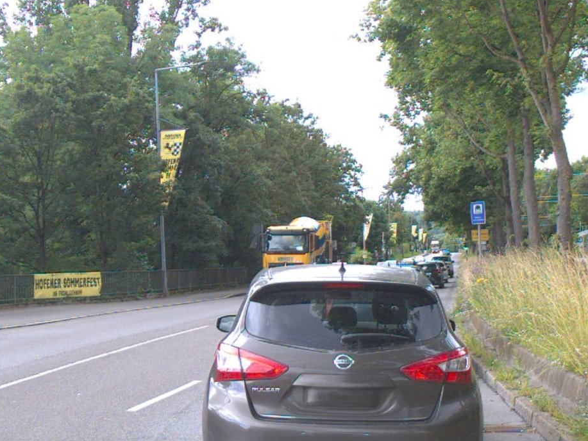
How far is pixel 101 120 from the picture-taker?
44651mm

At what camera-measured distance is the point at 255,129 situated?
68.5 m

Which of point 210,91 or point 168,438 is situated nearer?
point 168,438

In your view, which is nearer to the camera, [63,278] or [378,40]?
[378,40]

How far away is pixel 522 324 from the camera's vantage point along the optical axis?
14.6 m

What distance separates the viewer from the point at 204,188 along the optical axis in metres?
57.2

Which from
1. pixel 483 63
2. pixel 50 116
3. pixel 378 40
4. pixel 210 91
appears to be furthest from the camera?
pixel 210 91

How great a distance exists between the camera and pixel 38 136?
4453 cm

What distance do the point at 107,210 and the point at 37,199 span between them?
7.77 metres

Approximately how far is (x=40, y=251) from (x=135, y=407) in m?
35.3

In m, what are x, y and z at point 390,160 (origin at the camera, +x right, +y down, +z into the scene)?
(6.59, -3.92, 71.34)

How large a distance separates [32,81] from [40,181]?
13.9 feet

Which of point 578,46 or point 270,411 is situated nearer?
point 270,411

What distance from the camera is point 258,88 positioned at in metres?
68.5

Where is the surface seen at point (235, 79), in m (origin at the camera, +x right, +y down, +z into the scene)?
(-3.87, -8.85, 68.47)

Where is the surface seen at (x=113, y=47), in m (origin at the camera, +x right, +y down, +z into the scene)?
(-9.17, -8.37, 52.86)

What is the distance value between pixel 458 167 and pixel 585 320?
37009mm

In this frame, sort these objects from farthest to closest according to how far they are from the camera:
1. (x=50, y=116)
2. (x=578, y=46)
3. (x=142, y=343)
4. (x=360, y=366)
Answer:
1. (x=50, y=116)
2. (x=578, y=46)
3. (x=142, y=343)
4. (x=360, y=366)

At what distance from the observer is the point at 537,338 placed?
13166mm

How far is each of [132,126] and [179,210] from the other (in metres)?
11.3

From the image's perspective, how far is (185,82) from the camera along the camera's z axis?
183 ft

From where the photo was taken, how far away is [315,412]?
596cm

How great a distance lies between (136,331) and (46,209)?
22.7 meters
